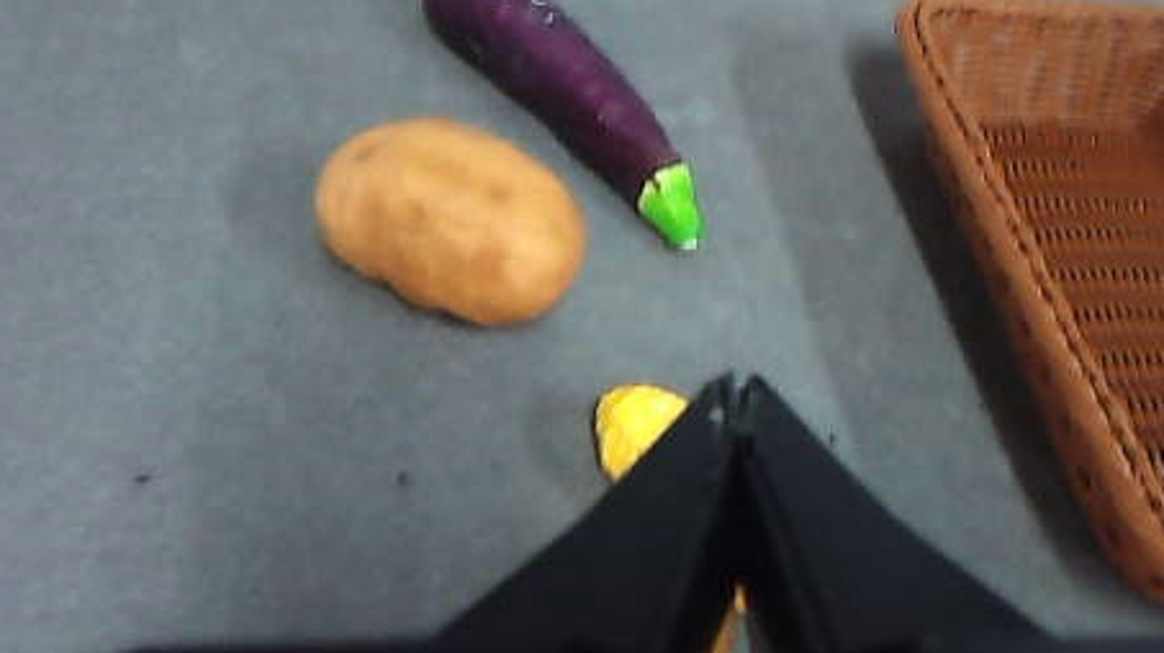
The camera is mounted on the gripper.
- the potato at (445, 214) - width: 60 millimeters
